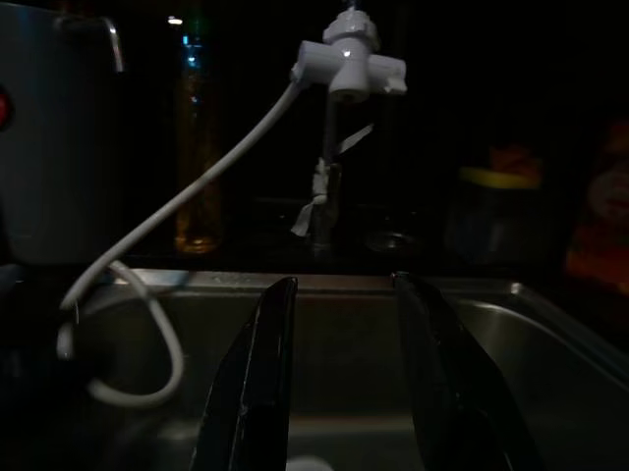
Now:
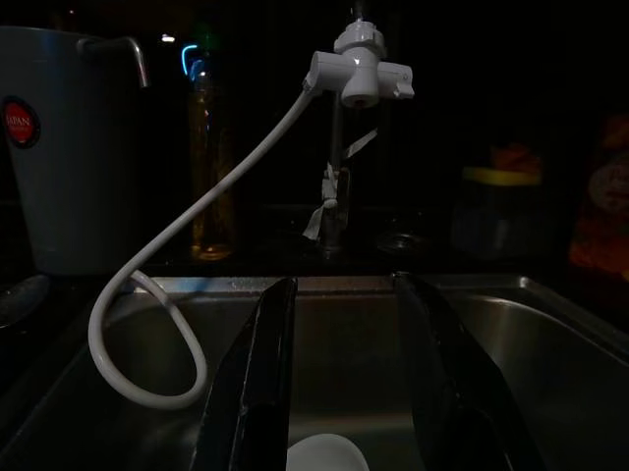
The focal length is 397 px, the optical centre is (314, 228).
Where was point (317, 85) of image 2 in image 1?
[305, 77]
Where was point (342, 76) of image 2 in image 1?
[330, 68]
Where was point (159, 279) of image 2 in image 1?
[140, 270]
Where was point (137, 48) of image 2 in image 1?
[112, 29]
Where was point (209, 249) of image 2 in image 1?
[195, 242]
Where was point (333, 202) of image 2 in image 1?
[323, 198]
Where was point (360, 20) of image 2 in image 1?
[352, 8]
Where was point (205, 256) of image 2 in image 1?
[190, 249]
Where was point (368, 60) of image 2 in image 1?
[358, 52]
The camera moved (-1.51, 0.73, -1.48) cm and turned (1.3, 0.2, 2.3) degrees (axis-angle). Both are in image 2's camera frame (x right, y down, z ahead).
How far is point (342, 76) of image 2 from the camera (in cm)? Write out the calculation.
In image 1: (330, 68)
Lens distortion: small
Corrected for the turn = (330, 68) rotated by (-1.3, -0.2, -2.3) degrees = (322, 78)
Parallax in x = 322 − 342 = -20 px
Pixels from centre = 322 − 314 = 8 px
Depth = (focal length × move right − pixels from centre × move ahead) / parallax = (397 × (-1.51) − 8 × (-1.48)) / (-20) = (-599.47 − (-11.84)) / (-20) = -587.63 / (-20) = 29.4 cm
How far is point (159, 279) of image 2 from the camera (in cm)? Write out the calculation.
In image 1: (140, 270)
Lens distortion: small
Corrected for the turn = (140, 270) rotated by (-1.3, -0.2, -2.3) degrees = (140, 286)
Parallax in x = 140 − 159 = -19 px
Pixels from centre = 140 − 314 = -174 px
Depth = (focal length × move right − pixels from centre × move ahead) / parallax = (397 × (-1.51) − (-174) × (-1.48)) / (-19) = (-599.47 − 257.52) / (-19) = -856.99 / (-19) = 45.1 cm
